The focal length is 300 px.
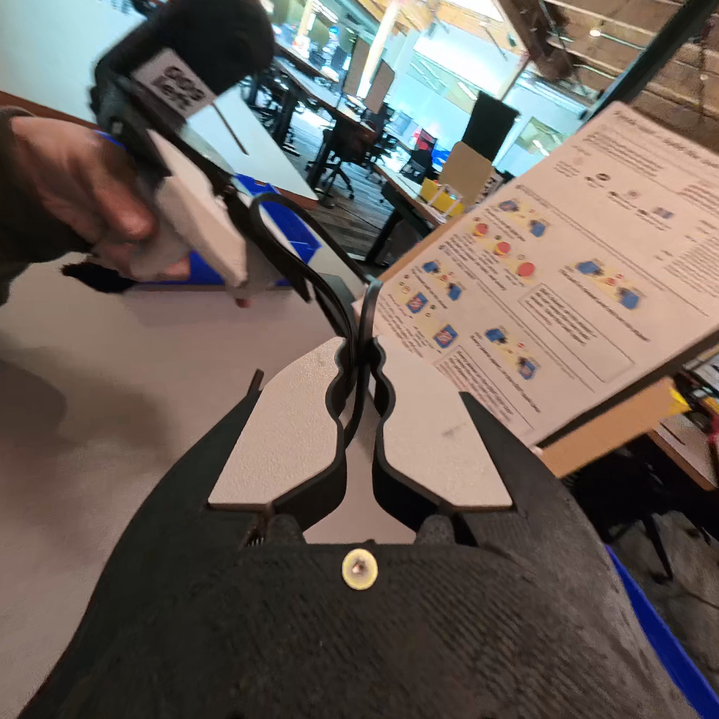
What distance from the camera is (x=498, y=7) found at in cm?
472.7

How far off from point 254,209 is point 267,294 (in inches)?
13.98

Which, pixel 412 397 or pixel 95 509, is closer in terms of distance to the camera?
pixel 412 397

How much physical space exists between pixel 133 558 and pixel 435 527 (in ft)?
0.183

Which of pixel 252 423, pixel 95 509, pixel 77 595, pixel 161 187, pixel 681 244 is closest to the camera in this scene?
pixel 252 423

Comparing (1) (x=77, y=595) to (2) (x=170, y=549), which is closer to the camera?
(2) (x=170, y=549)

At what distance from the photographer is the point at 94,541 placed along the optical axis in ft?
0.761

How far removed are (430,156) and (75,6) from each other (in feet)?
12.487

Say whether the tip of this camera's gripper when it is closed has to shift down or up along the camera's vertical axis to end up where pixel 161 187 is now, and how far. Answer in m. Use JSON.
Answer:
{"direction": "up", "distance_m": 0.071}

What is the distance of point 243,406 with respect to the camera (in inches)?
3.50

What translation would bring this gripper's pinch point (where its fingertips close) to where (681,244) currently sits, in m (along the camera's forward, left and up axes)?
(0.181, -0.347, 0.116)

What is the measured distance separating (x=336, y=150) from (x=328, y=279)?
10.835 feet

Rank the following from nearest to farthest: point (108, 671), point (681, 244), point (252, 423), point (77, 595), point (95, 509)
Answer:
point (108, 671), point (252, 423), point (77, 595), point (95, 509), point (681, 244)

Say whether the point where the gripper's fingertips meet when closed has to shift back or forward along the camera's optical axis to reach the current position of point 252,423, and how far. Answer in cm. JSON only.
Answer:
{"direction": "back", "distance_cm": 6.2}

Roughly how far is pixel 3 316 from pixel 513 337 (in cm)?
54.5

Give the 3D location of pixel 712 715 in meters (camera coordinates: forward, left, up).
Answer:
(0.305, -0.356, -0.360)

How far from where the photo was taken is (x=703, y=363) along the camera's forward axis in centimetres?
178.8

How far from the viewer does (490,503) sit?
0.210ft

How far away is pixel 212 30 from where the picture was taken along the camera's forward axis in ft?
0.540

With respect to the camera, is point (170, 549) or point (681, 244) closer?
point (170, 549)

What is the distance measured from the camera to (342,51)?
487.5cm

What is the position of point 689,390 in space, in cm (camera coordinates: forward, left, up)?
(215.9, -236.6, -22.1)

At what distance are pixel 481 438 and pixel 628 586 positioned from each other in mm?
474

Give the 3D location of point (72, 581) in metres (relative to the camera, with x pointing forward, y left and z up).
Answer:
(0.213, 0.203, -0.157)

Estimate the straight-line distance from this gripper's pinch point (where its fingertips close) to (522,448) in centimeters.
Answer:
8.5

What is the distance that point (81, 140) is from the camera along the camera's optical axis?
172 mm

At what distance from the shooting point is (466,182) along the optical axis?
5.780 feet
